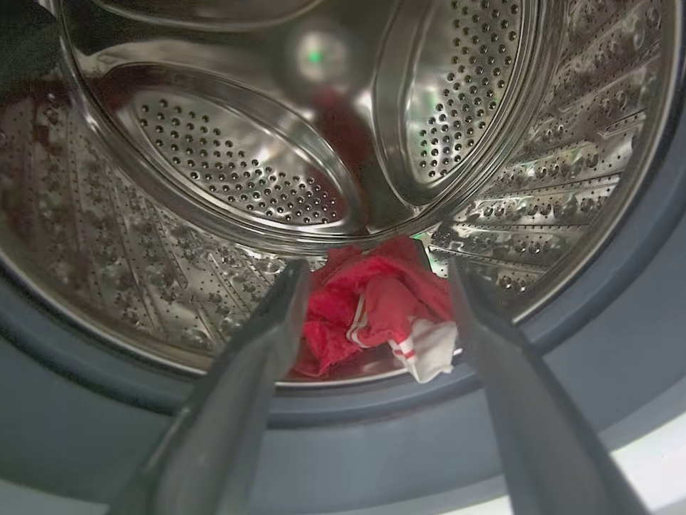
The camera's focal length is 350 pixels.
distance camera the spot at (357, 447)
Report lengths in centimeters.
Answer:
22.1
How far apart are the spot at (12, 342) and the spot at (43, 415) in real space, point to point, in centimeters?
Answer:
3.2
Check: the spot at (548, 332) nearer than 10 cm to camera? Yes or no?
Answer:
No
